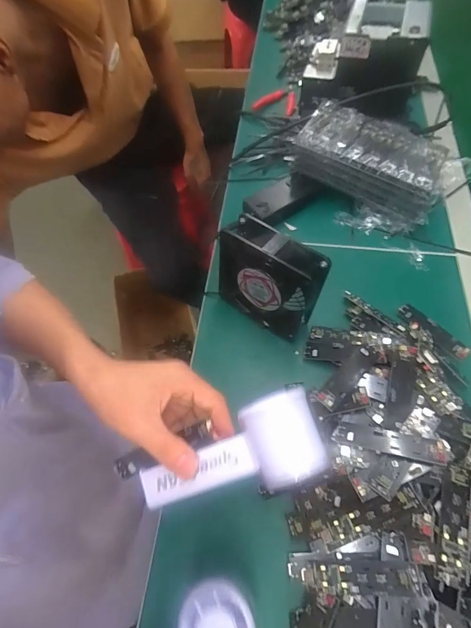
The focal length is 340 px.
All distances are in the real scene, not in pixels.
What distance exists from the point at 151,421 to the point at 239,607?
156 millimetres

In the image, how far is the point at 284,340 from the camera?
1.408ft

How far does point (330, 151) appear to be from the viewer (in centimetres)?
47.7

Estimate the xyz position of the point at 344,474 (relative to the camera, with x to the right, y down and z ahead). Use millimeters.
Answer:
(104, 153, 326)

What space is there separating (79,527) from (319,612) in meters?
0.228

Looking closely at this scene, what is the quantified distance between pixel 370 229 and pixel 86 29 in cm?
50.4

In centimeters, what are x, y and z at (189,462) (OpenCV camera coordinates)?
(-3.6, 11.4, 26.2)

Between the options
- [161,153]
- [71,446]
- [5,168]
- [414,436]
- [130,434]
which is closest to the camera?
[130,434]

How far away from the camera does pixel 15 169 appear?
583 mm

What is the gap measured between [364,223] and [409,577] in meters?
0.426

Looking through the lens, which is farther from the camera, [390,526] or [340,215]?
[340,215]

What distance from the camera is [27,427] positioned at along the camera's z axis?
0.304 metres

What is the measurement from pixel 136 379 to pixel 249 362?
0.165 meters

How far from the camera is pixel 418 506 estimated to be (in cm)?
28.9

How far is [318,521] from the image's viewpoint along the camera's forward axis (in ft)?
1.051

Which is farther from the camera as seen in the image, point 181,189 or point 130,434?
point 181,189

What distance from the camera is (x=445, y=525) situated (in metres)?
0.287

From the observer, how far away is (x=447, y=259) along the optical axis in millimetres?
482

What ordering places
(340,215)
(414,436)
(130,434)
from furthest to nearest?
1. (340,215)
2. (414,436)
3. (130,434)

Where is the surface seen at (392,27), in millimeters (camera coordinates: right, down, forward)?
(244, -444, 528)

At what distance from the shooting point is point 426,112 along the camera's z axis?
0.691 metres

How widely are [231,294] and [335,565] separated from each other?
0.988 feet

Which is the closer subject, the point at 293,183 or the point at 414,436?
the point at 414,436
